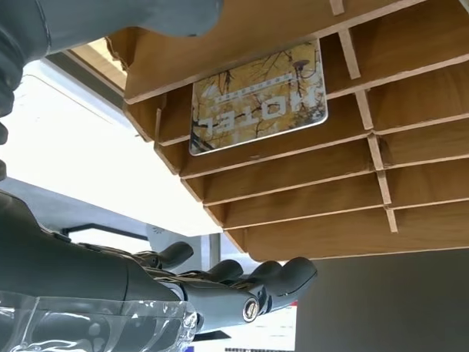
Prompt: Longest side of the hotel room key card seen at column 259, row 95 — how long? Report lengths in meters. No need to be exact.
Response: 0.05 m

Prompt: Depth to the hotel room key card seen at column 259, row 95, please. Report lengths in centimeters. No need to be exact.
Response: 12 cm

